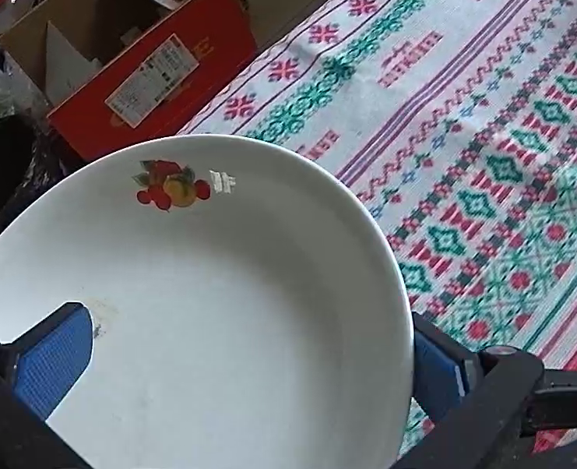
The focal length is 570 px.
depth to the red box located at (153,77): 740 millimeters
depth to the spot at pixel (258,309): 169 millimeters
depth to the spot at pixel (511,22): 242 millimeters
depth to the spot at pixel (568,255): 182 millimeters
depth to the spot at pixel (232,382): 161 millimeters
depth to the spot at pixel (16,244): 187 millimeters
